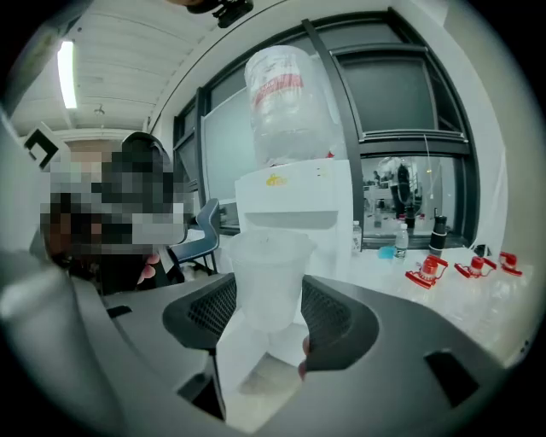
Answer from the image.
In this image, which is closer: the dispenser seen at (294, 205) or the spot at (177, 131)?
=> The closer one is the dispenser seen at (294, 205).
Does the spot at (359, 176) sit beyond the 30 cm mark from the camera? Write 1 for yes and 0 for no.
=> 1
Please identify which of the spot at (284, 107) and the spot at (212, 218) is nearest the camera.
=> The spot at (284, 107) is nearer.
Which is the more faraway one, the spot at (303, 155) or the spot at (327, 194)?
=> The farther one is the spot at (303, 155).
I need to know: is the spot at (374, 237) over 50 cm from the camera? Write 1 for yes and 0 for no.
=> 1
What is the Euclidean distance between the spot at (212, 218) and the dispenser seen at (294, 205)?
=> About 83.2 cm, straight-line.
